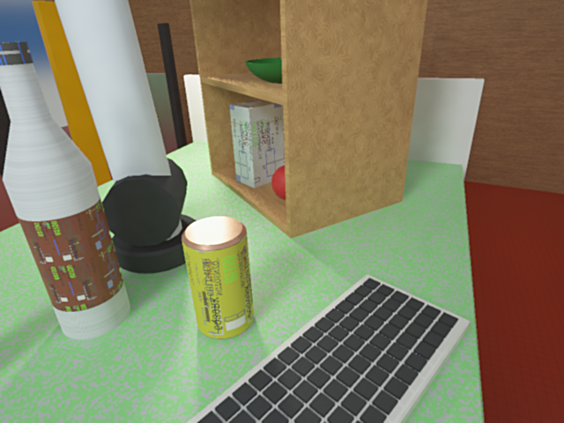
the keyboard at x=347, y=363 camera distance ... 35.2 centimetres.
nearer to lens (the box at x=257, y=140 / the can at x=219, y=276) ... The can.
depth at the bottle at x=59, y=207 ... 34.4 centimetres.
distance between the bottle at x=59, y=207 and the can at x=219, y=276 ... 16.3 centimetres.
